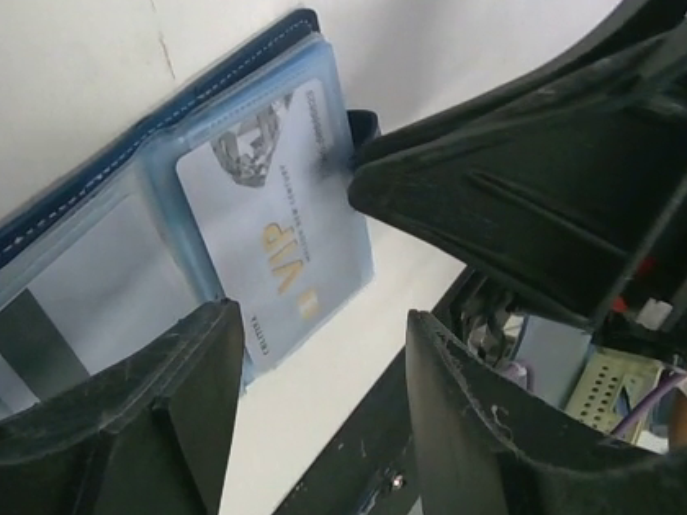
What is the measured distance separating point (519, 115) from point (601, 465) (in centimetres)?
13.0

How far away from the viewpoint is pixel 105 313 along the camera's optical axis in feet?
0.54

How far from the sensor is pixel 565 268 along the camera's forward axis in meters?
0.19

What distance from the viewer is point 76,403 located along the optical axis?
86mm

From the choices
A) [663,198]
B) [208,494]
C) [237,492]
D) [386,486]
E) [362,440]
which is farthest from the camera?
[386,486]

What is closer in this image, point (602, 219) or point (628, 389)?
point (602, 219)

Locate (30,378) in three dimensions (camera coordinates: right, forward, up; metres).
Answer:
(-0.073, 0.149, -0.028)

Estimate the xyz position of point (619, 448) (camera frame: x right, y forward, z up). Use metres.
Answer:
(0.030, 0.069, -0.021)

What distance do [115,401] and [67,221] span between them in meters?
0.08

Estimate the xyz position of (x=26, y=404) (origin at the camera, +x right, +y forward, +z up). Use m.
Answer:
(-0.074, 0.150, -0.035)

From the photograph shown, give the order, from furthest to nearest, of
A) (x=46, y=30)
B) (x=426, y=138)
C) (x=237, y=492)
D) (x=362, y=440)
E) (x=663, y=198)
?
(x=362, y=440), (x=237, y=492), (x=426, y=138), (x=663, y=198), (x=46, y=30)

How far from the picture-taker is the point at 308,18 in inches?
8.18

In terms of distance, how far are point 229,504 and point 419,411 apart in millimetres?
156

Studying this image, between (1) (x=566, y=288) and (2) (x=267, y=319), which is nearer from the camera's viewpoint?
(1) (x=566, y=288)

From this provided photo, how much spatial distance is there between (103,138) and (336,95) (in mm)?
82

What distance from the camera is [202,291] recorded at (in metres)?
0.19

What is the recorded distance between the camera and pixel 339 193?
8.88 inches

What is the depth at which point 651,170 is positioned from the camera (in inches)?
6.74

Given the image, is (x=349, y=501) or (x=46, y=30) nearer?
(x=46, y=30)

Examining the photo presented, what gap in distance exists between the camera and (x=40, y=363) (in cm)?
15.0

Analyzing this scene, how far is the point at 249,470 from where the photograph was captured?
0.25 meters

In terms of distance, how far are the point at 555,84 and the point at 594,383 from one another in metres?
0.69
